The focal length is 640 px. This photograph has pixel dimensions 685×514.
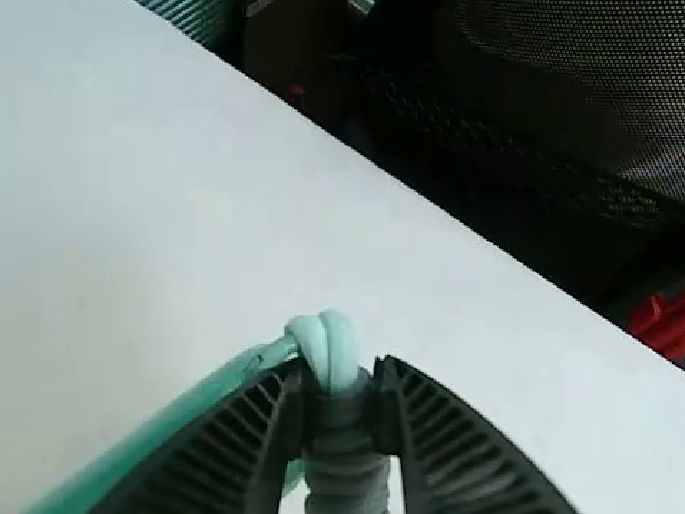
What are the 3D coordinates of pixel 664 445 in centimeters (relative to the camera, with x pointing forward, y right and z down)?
(40.2, 20.5, 12.1)

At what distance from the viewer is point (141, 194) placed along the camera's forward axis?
388 millimetres

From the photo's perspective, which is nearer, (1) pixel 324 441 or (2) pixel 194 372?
(1) pixel 324 441

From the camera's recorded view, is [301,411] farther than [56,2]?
No

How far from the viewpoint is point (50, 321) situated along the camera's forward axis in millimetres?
341

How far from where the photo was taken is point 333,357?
0.13m

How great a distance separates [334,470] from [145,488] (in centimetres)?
5.4

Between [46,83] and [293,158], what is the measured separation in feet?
0.51

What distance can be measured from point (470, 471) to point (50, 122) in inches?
14.70

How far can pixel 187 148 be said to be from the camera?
0.41m

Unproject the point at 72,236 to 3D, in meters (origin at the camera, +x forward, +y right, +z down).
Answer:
(0.366, -0.149, -0.011)

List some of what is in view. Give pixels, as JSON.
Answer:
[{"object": "black mesh chair", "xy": [578, 85]}, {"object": "grey-wrapped cord", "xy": [336, 427]}]

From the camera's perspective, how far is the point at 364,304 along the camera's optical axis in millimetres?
390

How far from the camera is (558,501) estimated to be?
0.09 meters

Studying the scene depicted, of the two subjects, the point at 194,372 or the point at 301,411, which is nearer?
the point at 301,411

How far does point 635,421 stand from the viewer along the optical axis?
403mm

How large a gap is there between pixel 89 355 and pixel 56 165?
11.9 centimetres

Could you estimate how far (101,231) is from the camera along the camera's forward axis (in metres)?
0.37
